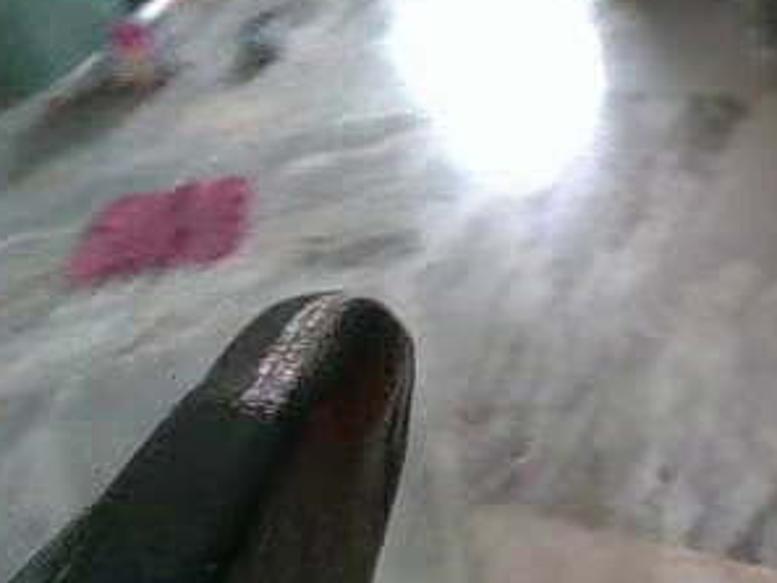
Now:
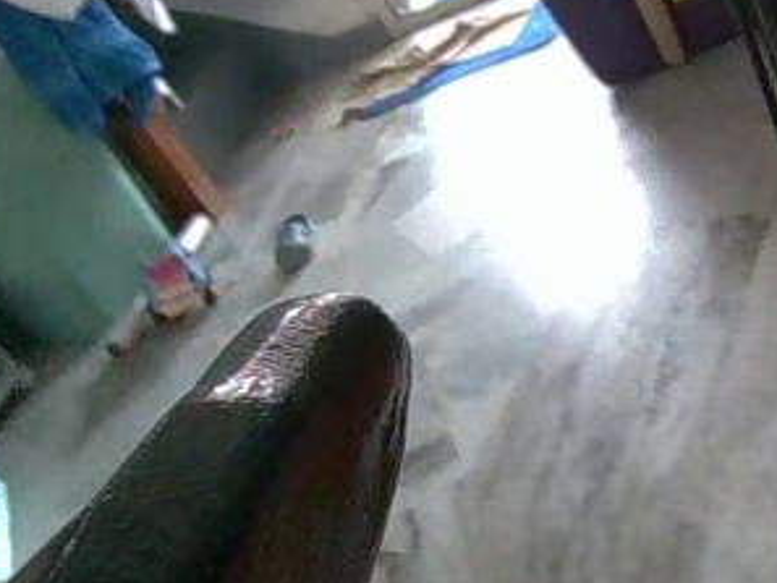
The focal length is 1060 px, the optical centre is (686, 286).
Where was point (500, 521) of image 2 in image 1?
[463, 308]
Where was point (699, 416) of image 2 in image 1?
[663, 252]
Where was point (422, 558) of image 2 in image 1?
hidden
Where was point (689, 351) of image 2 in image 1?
[658, 200]
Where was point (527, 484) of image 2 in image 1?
[491, 282]
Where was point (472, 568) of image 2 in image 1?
[432, 341]
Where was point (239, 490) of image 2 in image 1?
on the gripper
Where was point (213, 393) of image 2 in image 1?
on the gripper
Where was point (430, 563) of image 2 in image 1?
hidden
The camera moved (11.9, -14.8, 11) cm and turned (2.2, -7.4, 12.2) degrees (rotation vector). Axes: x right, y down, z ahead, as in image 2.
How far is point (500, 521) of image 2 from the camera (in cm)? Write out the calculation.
Same point in image 1: (463, 308)
Lens distortion: small
Without the rotation = (463, 308) rotated by (-2.2, 7.4, -12.2) degrees = (615, 379)
Shift in y = 379 - 521 = -142 px
Pixels from centre = 379 - 286 = 93 px
Depth = (focal length * move down - pixels from centre * move ahead) / shift = (1060 * (-14.8) - 93 * 11) / (-142) = (-15688 - 1023) / (-142) = -16711 / (-142) = 117.7 cm
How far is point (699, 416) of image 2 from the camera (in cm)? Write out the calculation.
Same point in image 1: (663, 252)
Lens distortion: small
Without the rotation = (663, 252) rotated by (-2.2, 7.4, -12.2) degrees = (797, 283)
Shift in y = 283 - 416 = -133 px
Pixels from centre = 283 - 286 = -3 px
Depth = (focal length * move down - pixels from centre * move ahead) / shift = (1060 * (-14.8) - (-3) * 11) / (-133) = (-15688 - (-33)) / (-133) = -15655 / (-133) = 117.7 cm
